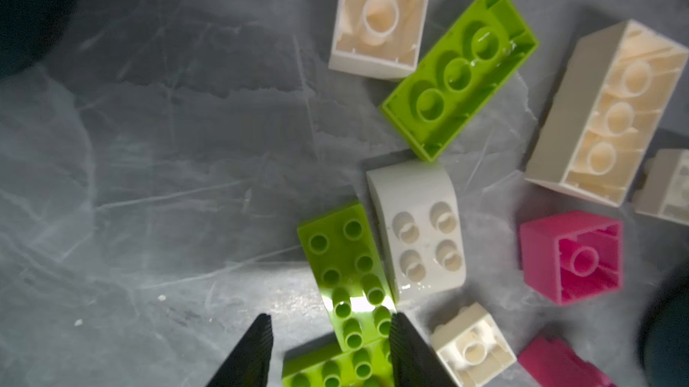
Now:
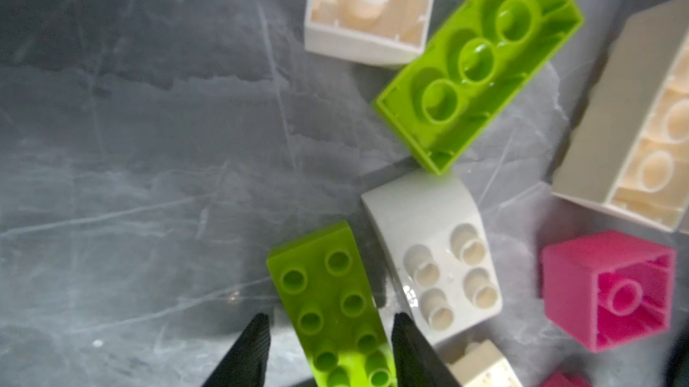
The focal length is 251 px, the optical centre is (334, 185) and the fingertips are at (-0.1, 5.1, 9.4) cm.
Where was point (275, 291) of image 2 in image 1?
[303, 254]
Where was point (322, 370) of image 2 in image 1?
[340, 317]
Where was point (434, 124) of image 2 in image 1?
[426, 122]
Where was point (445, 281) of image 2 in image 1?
[422, 245]
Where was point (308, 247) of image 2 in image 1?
[330, 218]
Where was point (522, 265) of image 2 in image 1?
[504, 240]
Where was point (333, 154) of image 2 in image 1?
[348, 147]
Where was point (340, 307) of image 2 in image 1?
[355, 266]
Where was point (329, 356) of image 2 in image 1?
[345, 307]
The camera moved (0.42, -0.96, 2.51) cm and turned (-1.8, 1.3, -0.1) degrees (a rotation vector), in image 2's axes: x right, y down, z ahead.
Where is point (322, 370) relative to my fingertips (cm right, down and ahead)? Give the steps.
In image 1: (340, 317)
Lens distortion: small
Corrected for the turn = (340, 317) rotated by (1.8, -1.3, 0.1) degrees = (334, 307)
Parallax in y = 307 - 370 = -63 px
Pixels from centre = 307 - 185 = 122 px
Depth = (focal length * move down - pixels from centre * move ahead) / parallax = (251 * (-0.96) - 122 * 2.51) / (-63) = (-240.96 - 306.22) / (-63) = -547.18 / (-63) = 8.7 cm
Right of the camera ≈ -0.4 cm
Down from the camera ≈ 6.0 cm
Offset = (right, down, depth) - fingertips = (-0.4, 6.0, 8.7) - (-0.1, 5.1, 9.4) = (-0.3, 0.9, -0.7) cm
Would the fingertips close on that exact spot? yes
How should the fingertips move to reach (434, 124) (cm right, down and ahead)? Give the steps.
In image 1: (426, 122)
Lens distortion: small
Corrected for the turn = (426, 122) rotated by (1.8, -1.3, 0.1) degrees = (420, 114)
Parallax in x = 420 - 434 = -14 px
Pixels from centre = 420 - 334 = 86 px
Depth = (focal length * move right - pixels from centre * move ahead) / parallax = (251 * 0.42 - 86 * 2.51) / (-14) = (105.42 - 215.86) / (-14) = -110.44 / (-14) = 7.9 cm
Right of the camera = (x - centre x) * depth / focal length = (434 - 334) * 7.9 / 251 = 3.1 cm
Down from the camera = (y - centre y) * depth / focal length = (124 - 185) * 7.9 / 251 = -1.9 cm
Offset = (right, down, depth) - fingertips = (3.1, -1.9, 7.9) - (-0.1, 5.1, 9.4) = (3.2, -7.0, -1.5) cm
Would the fingertips close on that exact spot? no
